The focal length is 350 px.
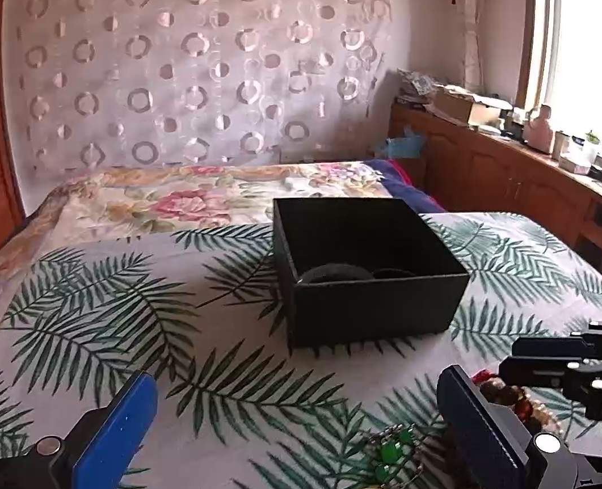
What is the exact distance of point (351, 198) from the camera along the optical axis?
1.049 feet

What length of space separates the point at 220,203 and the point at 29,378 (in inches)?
38.67

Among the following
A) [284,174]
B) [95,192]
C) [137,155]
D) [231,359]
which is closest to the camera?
[231,359]

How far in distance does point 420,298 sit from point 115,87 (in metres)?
2.04

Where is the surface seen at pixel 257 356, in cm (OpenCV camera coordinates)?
(-2.9, 7.5, 22.6)

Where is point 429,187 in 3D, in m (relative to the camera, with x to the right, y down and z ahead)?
(0.759, -0.347, 1.962)

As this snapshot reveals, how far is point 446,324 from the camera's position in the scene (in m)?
0.25

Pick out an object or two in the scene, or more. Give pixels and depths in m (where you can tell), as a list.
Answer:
- black open box (370, 273)
- green-stone chain (392, 455)
- wooden counter (514, 171): 1.348 m
- floral bedspread (197, 199): 1.149 m

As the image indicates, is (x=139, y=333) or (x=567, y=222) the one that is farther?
(x=567, y=222)

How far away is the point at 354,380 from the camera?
21.2 cm

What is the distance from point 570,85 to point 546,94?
0.19 metres

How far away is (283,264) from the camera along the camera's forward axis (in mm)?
254

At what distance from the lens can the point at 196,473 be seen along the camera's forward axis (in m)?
0.15

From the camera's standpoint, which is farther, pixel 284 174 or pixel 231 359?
pixel 284 174

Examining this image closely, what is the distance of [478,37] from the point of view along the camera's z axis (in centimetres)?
172.3

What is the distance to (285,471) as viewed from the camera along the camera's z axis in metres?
0.15

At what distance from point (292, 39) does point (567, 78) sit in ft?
5.31

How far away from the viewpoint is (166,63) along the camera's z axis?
1.68 m
